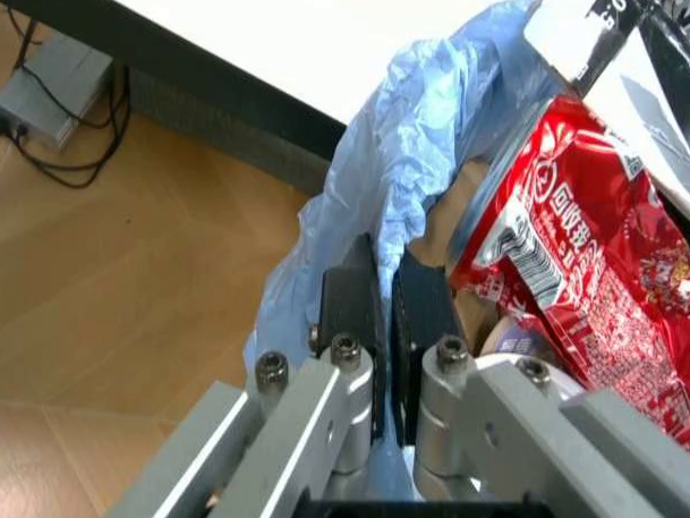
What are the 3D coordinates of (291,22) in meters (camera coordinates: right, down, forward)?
(-0.032, -0.107, 0.221)

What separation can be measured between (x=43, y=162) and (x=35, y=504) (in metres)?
0.546

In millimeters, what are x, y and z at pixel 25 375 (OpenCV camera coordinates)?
(-608, 166, 694)

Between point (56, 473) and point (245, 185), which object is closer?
point (56, 473)

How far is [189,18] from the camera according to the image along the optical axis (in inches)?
7.57

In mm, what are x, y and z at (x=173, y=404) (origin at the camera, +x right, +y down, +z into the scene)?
(-373, 237, 798)

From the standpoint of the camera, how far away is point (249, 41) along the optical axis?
20.1cm

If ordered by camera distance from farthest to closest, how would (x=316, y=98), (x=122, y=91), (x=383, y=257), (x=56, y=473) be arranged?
(x=122, y=91), (x=56, y=473), (x=316, y=98), (x=383, y=257)

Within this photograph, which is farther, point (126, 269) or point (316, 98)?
point (126, 269)

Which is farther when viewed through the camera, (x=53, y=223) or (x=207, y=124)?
(x=207, y=124)

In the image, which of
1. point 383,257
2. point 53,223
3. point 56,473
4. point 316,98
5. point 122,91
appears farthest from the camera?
point 122,91

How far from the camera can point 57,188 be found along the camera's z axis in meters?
0.833

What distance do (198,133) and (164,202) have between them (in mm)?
193

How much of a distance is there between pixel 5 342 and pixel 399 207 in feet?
2.918

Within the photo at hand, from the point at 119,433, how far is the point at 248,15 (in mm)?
758

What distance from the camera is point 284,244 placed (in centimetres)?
108.5

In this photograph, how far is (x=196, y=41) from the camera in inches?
7.71

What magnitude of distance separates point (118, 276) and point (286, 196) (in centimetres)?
49.1

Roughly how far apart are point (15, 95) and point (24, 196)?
0.178 m

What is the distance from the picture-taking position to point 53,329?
740mm

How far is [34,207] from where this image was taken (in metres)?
0.797

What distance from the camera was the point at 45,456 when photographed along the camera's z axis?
26.34 inches

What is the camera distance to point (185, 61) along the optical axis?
0.670 ft
